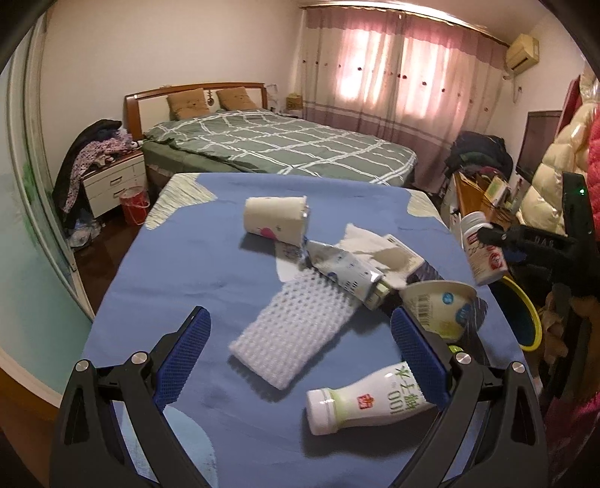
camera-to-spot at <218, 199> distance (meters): 0.42
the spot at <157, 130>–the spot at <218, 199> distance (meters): 1.88
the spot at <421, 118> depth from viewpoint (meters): 2.33
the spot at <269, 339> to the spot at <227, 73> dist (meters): 3.02
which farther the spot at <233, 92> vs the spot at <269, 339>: spot at <233, 92>
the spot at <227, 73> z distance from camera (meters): 2.11
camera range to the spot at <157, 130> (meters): 1.60
